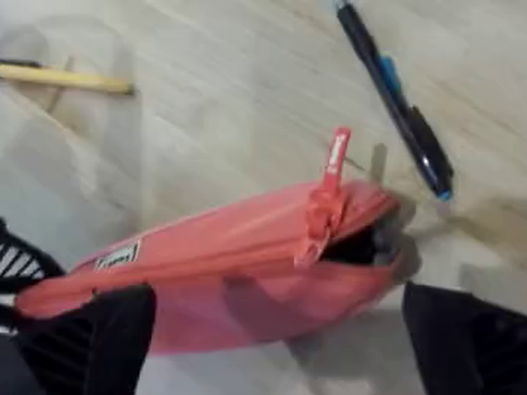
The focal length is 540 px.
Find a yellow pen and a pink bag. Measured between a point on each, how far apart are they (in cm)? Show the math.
Yellow pen: pixel (8, 69), depth ~ 40.6 cm
Pink bag: pixel (267, 266), depth ~ 26.5 cm
Difference across the image ~ 24.5 cm
Depth difference = 40.6 - 26.5 = 14.1 cm
Straight-line distance = sqrt(difference across the image**2 + depth difference**2) = sqrt(24.5**2 + 14.1**2) = 28.3 cm
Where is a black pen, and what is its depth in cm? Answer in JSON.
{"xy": [426, 150], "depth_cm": 31.6}
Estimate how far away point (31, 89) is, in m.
0.411
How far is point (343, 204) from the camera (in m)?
0.258
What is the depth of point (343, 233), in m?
0.257
